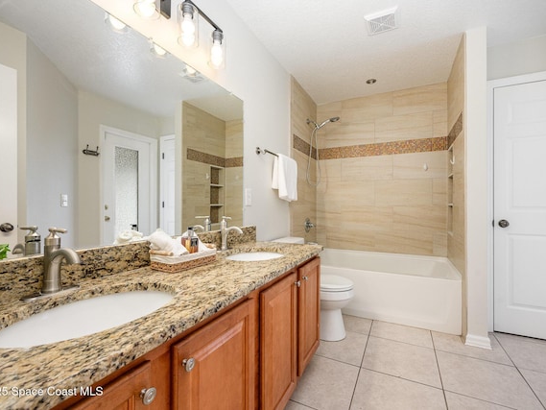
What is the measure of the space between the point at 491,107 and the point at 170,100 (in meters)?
2.49

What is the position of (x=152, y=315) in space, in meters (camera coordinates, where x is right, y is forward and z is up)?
(-0.29, 0.64, -0.27)

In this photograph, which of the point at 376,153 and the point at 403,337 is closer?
the point at 403,337

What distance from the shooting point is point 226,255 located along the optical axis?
149 cm

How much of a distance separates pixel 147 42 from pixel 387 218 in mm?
2818

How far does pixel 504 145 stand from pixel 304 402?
7.96 feet

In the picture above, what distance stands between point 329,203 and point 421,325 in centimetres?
167

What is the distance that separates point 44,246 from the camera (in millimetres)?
807

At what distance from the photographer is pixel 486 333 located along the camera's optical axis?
6.24 feet

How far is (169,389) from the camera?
628mm

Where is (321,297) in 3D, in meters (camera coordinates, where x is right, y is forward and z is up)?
(0.38, 2.03, -0.72)

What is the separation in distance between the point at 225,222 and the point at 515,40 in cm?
275

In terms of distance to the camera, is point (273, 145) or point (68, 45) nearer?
point (68, 45)

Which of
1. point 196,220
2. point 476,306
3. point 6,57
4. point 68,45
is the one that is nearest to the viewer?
point 6,57

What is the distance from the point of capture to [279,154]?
231cm

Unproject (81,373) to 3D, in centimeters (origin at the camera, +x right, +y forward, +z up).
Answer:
(-30, 41, -26)

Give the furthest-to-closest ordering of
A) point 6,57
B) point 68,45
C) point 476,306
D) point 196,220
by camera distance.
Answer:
point 476,306
point 196,220
point 68,45
point 6,57

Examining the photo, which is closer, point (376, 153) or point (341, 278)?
point (341, 278)

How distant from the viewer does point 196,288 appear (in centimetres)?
85

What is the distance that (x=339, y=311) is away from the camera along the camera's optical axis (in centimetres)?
210

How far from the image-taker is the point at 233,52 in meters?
1.84

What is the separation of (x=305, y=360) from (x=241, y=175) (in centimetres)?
124

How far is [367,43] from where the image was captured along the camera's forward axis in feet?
7.03
